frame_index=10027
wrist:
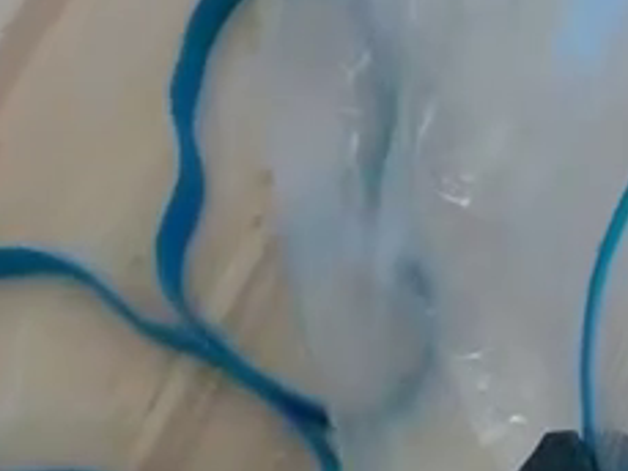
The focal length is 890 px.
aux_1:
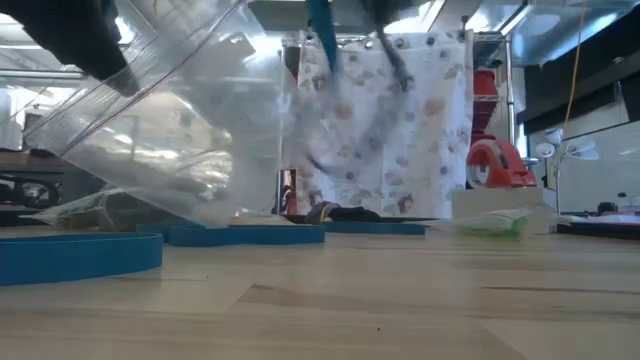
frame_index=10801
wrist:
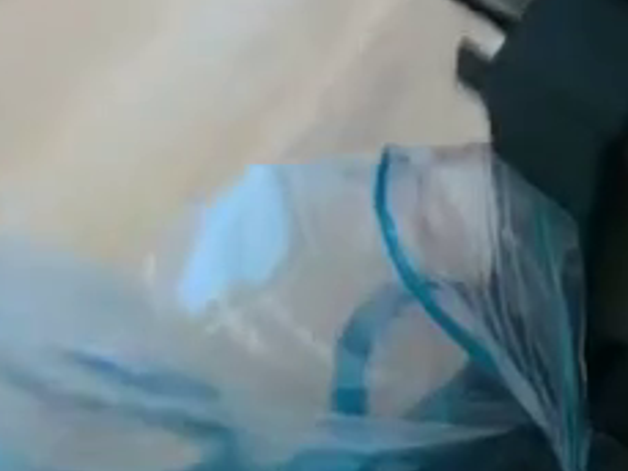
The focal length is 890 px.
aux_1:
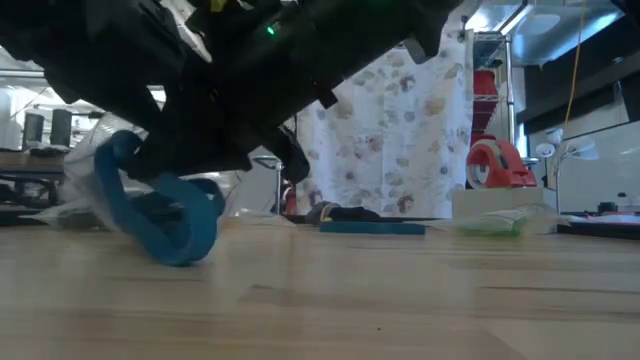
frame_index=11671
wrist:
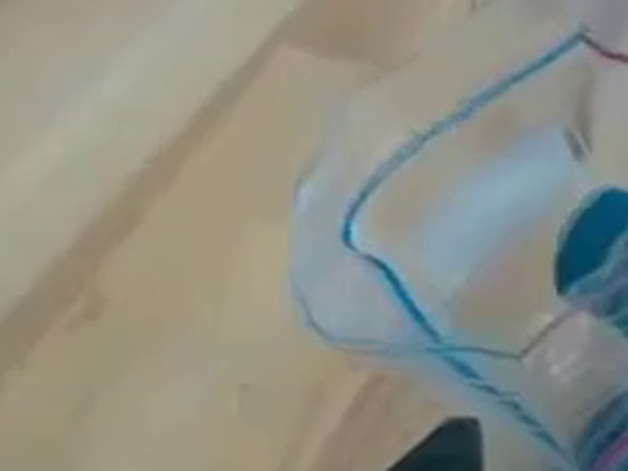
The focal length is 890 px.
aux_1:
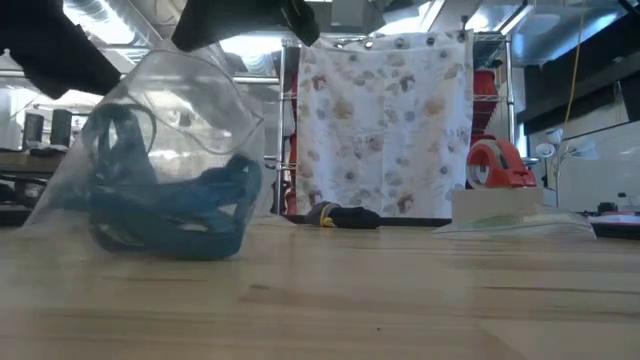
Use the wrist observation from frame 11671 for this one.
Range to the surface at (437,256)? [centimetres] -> Maybe 29 cm.
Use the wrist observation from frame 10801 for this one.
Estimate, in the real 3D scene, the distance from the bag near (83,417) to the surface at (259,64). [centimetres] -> I get 10 cm.
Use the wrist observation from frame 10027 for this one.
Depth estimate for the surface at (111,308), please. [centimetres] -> I'd say 25 cm.
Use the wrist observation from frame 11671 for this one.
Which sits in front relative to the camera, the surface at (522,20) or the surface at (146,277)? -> The surface at (146,277) sits closer.
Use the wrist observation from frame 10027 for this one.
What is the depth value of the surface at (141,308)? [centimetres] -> The surface at (141,308) sits about 25 cm away.
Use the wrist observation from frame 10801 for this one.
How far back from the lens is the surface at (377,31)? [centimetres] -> Roughly 25 cm.
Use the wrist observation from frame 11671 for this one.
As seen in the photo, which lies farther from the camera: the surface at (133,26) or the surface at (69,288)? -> The surface at (133,26) is further.
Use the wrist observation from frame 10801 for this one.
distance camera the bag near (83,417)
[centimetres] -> Looks like 20 cm.
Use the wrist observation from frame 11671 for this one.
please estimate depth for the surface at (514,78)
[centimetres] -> 36 cm.
